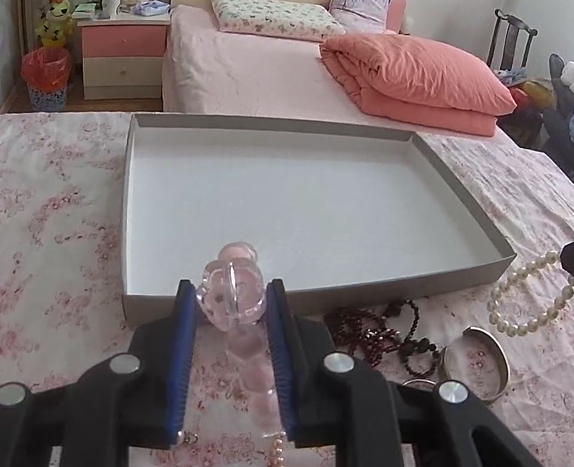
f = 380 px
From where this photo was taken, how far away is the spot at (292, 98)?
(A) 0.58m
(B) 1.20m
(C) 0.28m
(B)
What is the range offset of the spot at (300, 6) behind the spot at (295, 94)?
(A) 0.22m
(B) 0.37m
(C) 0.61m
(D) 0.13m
(C)
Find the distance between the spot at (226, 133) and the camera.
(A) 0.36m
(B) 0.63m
(A)
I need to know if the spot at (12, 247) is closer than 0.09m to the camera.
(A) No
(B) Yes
(A)
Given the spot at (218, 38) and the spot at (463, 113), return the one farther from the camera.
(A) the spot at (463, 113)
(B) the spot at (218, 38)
(B)
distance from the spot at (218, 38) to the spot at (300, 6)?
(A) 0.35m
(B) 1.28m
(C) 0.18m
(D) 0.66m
(D)
